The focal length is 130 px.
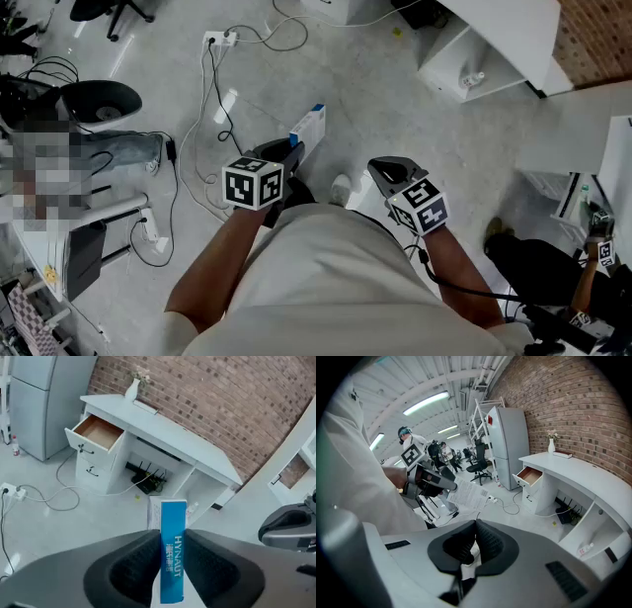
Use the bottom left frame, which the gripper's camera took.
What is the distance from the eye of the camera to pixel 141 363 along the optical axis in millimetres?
1009

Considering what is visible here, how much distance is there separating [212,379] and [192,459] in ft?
2.953

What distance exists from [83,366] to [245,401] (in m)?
1.657

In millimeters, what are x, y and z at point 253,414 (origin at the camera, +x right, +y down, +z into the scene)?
(1027, -735, 1110)

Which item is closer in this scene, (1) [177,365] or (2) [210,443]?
(1) [177,365]

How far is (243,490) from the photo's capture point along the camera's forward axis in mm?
1634

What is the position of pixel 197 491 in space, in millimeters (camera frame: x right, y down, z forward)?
(403, 99, 1328)

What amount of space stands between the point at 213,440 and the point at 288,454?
0.901 m

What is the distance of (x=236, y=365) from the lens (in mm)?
861

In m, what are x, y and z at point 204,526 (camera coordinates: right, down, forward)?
(0.548, 0.552, 1.513)

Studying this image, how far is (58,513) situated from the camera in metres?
0.959

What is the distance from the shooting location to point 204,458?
95.0 centimetres

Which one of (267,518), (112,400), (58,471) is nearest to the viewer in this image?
(267,518)

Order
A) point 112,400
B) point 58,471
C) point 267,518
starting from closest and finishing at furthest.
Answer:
point 267,518, point 112,400, point 58,471

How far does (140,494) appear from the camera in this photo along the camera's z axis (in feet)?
4.915

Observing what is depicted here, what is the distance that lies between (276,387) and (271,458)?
2.811 feet

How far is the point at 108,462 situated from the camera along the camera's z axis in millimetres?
1046

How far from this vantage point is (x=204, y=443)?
1260 mm

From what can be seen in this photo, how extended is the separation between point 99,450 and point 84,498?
2.009ft

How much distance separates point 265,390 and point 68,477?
7.373ft

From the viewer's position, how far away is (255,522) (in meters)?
1.327

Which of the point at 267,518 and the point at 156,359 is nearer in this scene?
the point at 267,518
